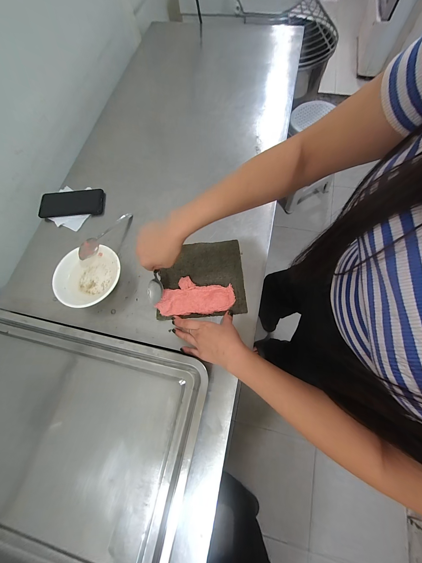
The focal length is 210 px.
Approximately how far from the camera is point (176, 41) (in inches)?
33.64

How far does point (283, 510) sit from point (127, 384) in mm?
1102

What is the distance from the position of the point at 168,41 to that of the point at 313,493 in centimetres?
208.3

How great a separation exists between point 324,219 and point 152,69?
1.256 metres

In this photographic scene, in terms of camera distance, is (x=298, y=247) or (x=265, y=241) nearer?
(x=265, y=241)

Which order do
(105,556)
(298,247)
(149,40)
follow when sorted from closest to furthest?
(105,556) < (149,40) < (298,247)

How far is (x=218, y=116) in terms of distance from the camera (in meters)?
0.666

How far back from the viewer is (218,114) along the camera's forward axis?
0.668m

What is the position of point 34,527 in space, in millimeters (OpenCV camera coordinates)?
(-296, 414, 358)

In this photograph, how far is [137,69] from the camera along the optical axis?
2.568ft

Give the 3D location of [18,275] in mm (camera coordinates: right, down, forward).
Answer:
(-473, -12, 536)

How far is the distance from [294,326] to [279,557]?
101.0 centimetres

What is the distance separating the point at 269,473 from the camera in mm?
1010

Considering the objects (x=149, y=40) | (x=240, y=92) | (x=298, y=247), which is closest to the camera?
(x=240, y=92)

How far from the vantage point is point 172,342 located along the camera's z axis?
17.43 inches

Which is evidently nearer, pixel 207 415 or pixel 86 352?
pixel 207 415

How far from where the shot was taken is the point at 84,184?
23.62 inches

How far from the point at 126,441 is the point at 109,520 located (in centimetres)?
10.7

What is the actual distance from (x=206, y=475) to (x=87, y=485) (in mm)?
216

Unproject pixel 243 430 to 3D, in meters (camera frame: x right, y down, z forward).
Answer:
(0.167, 0.761, 1.067)

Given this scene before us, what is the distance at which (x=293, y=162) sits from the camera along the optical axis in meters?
0.279

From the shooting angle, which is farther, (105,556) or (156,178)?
(156,178)

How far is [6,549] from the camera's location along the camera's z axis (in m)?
0.340
